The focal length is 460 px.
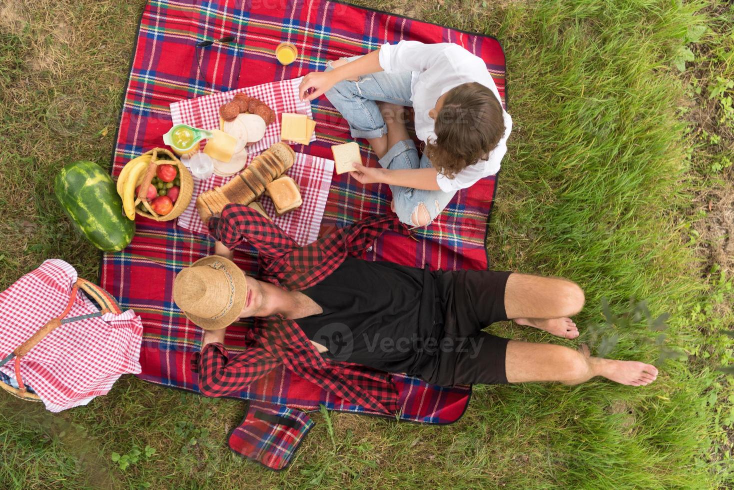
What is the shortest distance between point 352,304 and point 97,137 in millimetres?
2634

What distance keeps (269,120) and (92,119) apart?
60.2 inches

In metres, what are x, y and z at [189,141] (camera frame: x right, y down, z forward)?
(-1.41, -0.82, 3.63)

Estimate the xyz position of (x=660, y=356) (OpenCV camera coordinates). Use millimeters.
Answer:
(2605, 987, 4055)

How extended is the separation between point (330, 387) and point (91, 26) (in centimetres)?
370

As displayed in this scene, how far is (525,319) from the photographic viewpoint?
3852 millimetres

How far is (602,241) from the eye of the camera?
4.02 metres

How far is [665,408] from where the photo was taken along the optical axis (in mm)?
4059

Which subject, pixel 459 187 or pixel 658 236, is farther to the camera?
pixel 658 236

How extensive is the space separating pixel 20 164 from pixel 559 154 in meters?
4.67

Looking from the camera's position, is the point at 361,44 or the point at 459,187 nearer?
the point at 459,187

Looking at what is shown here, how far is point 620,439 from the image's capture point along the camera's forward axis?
3967 millimetres

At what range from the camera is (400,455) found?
4.04 m

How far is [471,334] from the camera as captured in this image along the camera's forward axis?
3.55 meters

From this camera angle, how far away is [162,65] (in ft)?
12.9

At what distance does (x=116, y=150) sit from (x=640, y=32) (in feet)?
15.8

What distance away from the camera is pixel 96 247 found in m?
3.84

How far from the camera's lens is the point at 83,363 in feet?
10.6

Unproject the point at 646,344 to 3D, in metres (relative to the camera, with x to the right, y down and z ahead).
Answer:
(2.48, 0.88, 4.05)

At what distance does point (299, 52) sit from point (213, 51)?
2.43 ft
